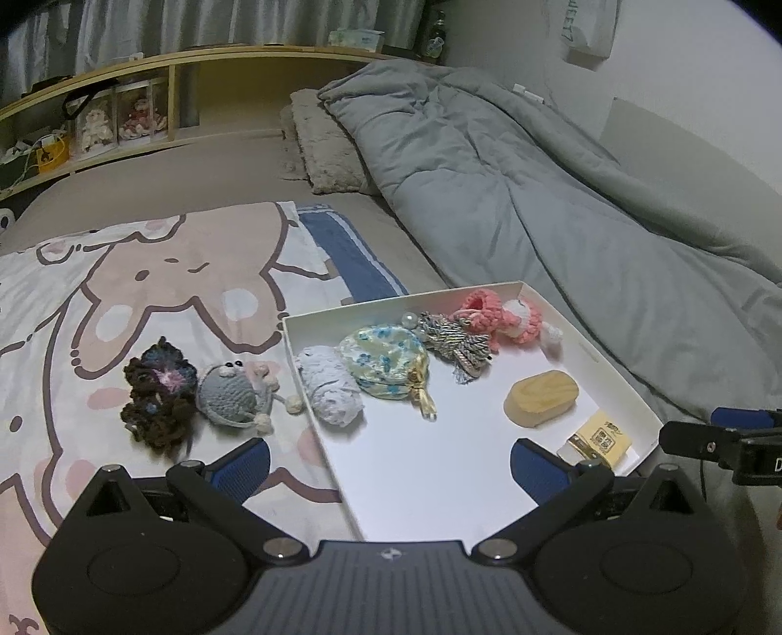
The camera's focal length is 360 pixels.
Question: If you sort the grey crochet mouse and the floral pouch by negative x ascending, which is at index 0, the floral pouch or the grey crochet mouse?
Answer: the floral pouch

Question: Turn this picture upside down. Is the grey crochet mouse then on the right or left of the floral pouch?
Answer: right

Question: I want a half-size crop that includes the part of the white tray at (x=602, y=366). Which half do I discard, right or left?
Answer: left

